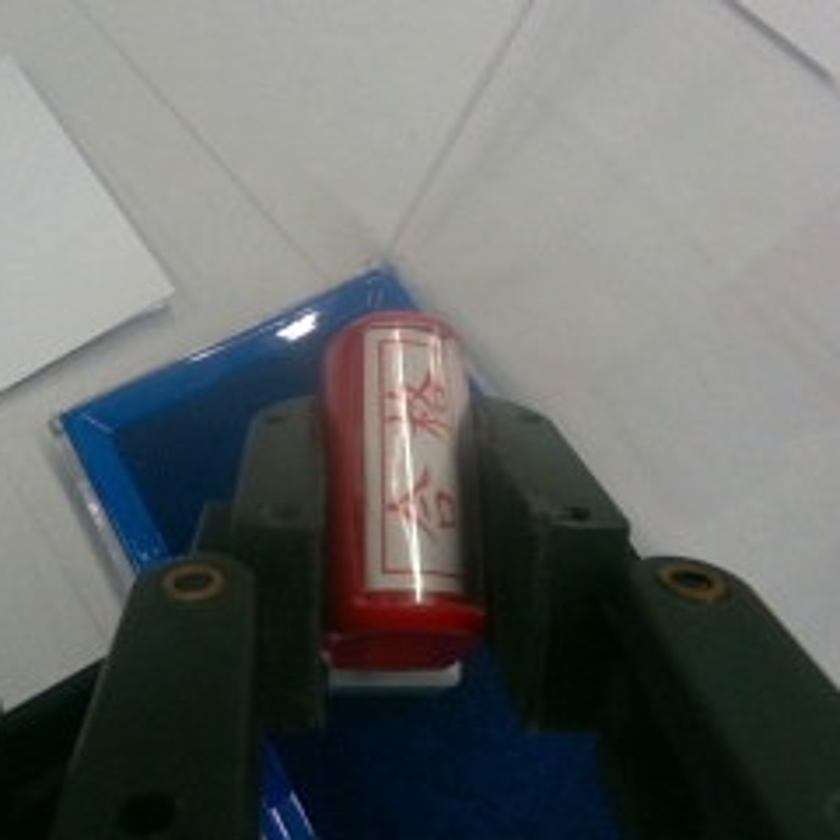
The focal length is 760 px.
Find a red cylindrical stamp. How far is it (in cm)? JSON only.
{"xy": [404, 610], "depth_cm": 8.4}
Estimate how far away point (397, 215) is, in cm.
21.1
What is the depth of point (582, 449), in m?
0.179
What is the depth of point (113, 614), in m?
0.158
